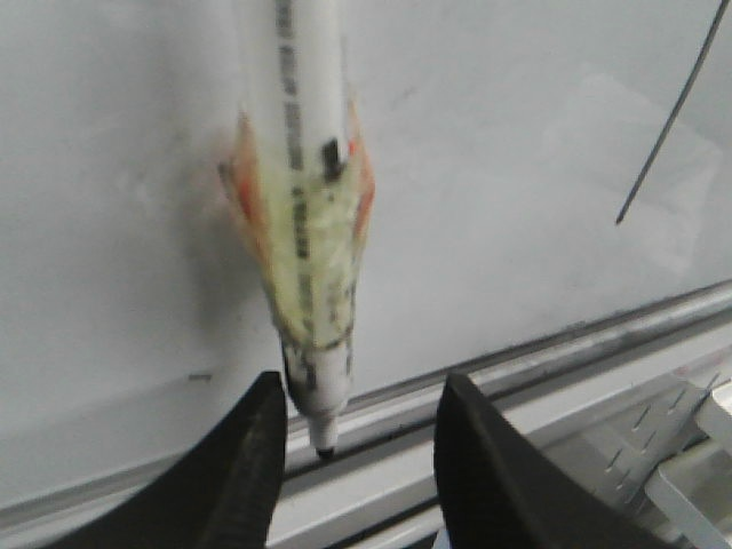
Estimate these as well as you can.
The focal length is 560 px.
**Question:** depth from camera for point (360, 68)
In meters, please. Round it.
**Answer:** 0.10 m

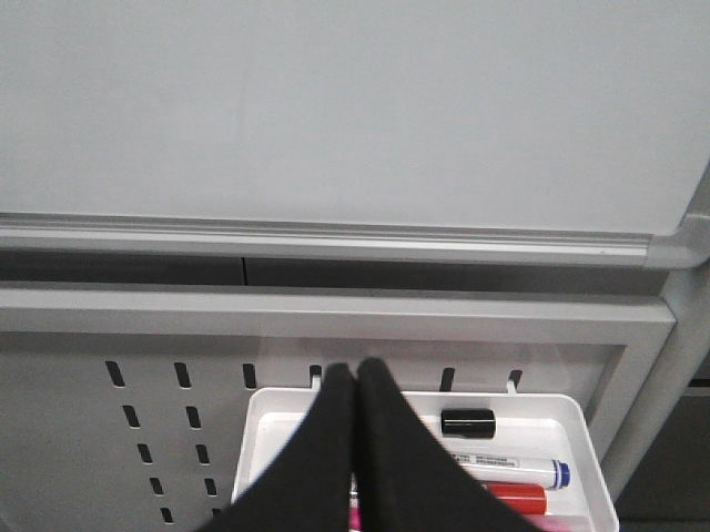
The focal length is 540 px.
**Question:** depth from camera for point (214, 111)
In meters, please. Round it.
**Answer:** 0.23 m

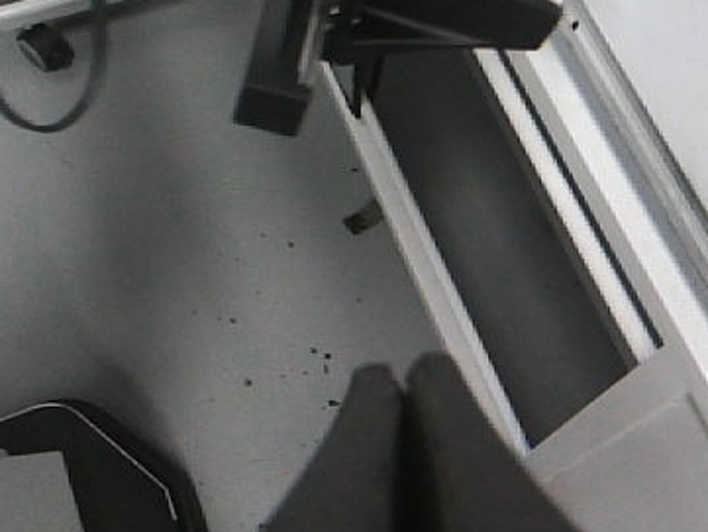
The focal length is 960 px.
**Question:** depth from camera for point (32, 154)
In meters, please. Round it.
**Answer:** 1.28 m

